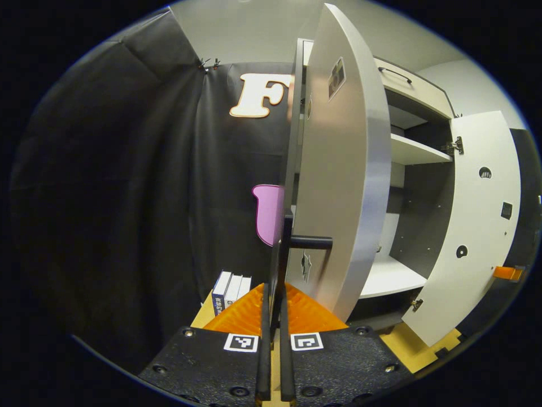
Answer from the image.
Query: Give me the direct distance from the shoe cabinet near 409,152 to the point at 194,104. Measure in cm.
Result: 86.8 centimeters.
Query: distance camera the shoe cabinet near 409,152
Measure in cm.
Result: 38.9 centimeters.
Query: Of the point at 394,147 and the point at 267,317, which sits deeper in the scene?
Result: The point at 394,147.
